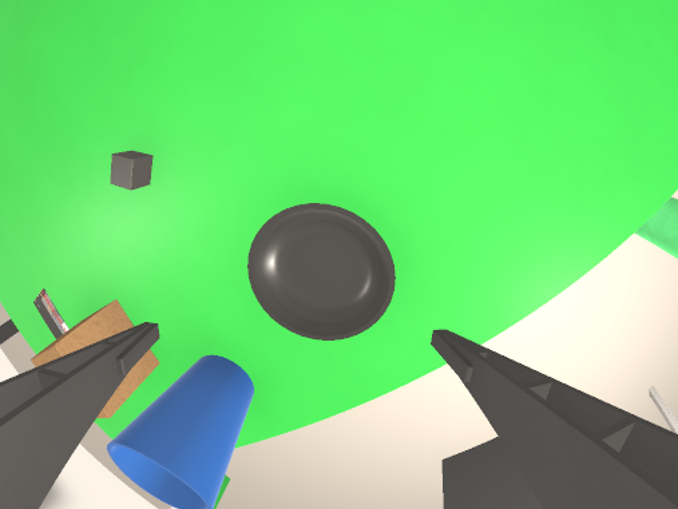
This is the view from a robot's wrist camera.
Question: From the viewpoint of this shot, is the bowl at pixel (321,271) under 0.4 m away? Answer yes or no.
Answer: Yes

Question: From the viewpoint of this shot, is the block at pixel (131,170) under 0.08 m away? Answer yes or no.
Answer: No

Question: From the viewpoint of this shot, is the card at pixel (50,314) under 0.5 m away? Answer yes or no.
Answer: Yes

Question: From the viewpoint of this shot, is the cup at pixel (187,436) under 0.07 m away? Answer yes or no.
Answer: No

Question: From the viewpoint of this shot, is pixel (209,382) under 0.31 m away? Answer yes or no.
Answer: Yes

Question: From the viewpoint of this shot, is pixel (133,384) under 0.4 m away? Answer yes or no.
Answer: Yes

